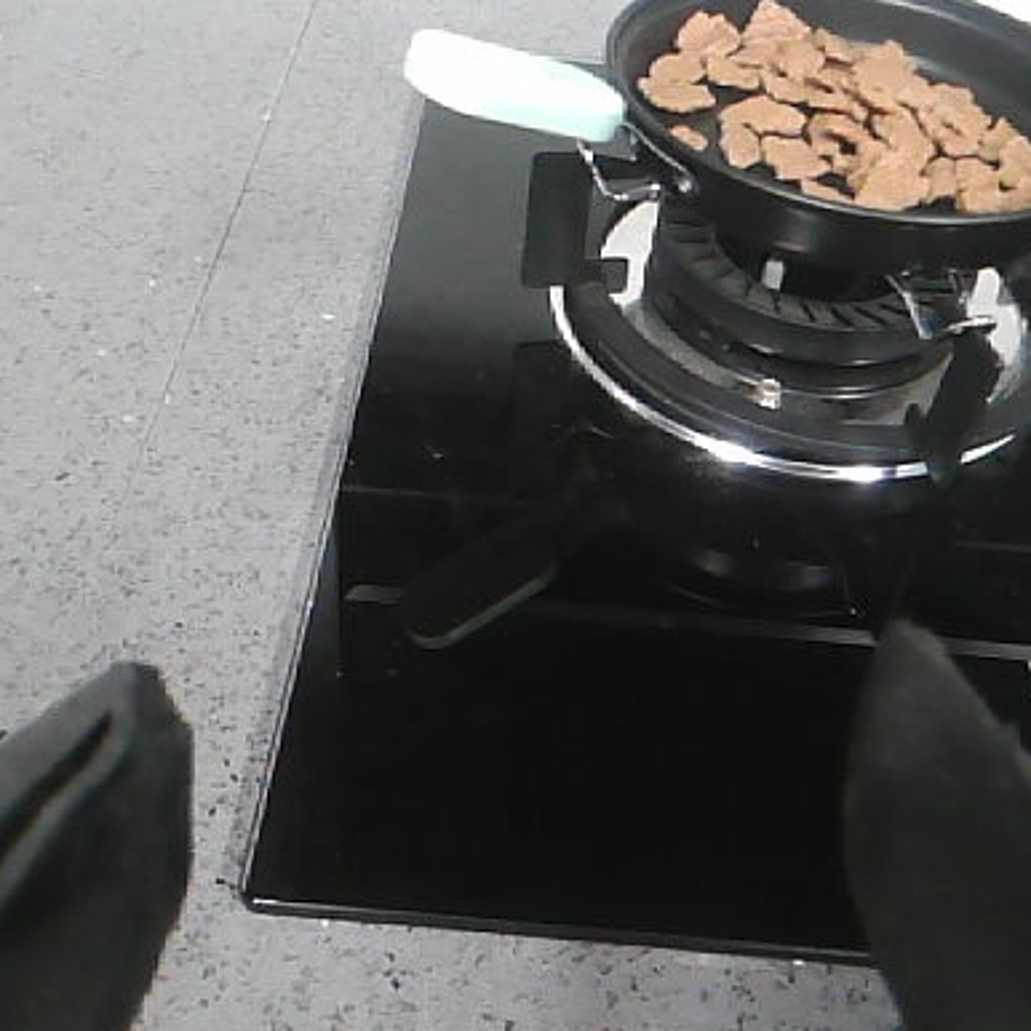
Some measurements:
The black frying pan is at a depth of 0.408 meters.
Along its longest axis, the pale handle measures 0.063 meters.
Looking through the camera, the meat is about 0.429 meters away.
